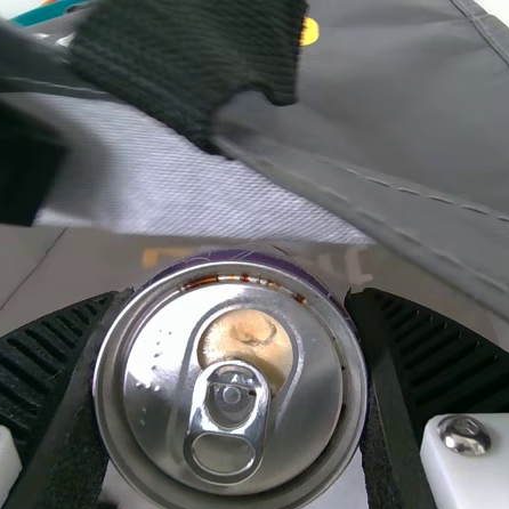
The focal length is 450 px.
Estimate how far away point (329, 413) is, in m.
0.092
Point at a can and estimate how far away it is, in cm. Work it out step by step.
Pixel: (232, 385)
Edge pixels: (135, 487), (329, 293)
Size in pixels = sqrt((329 - 135)^2 + (487 - 293)^2) = 274 px
Real size ≈ 5.6 cm
Distance = focal length * real size / size in pixels = 450 * 5.6 / 274 = 9.2 cm
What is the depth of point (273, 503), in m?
0.092
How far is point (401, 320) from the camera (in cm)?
9.9
